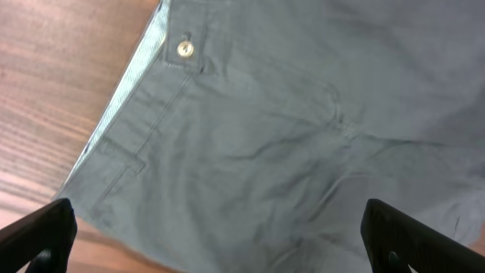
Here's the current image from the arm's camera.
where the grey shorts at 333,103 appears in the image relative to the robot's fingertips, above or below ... above
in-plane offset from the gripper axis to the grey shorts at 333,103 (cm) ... right by 12.6; down by 6.9
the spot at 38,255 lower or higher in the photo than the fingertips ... lower
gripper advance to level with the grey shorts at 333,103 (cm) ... 23.1
